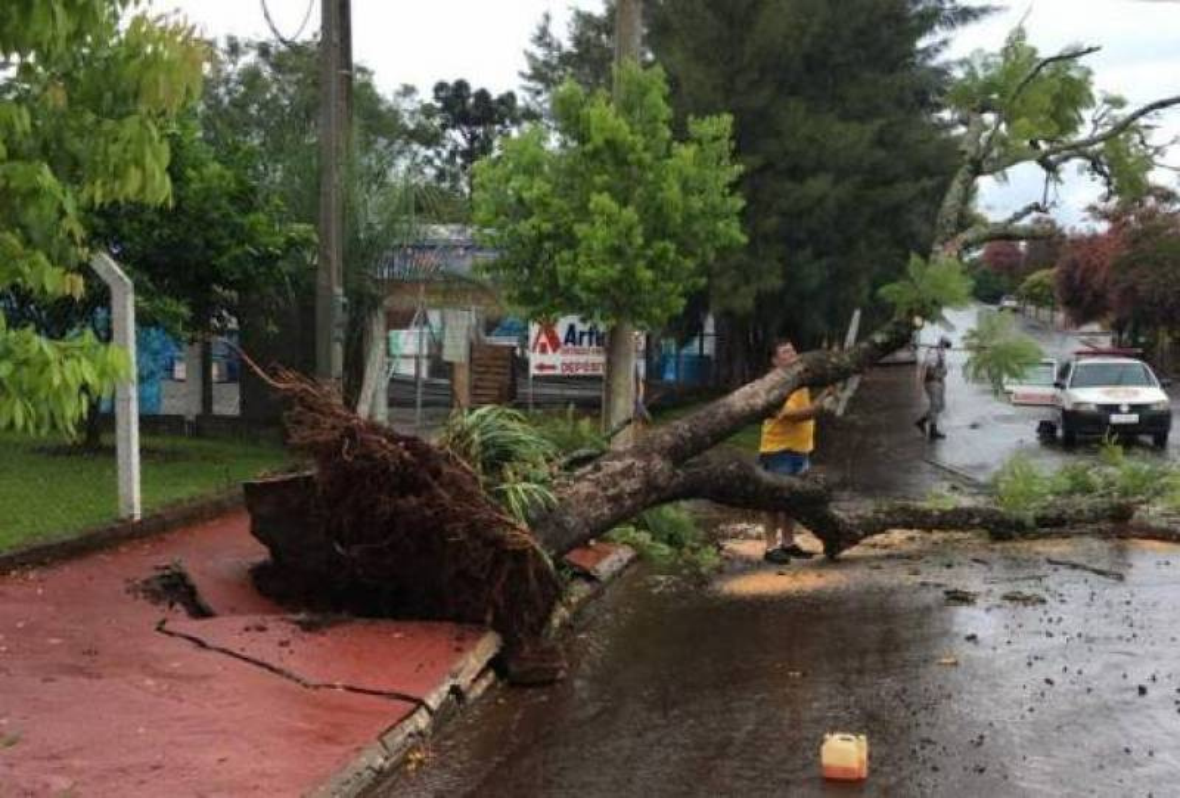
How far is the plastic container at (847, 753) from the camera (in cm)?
559.8
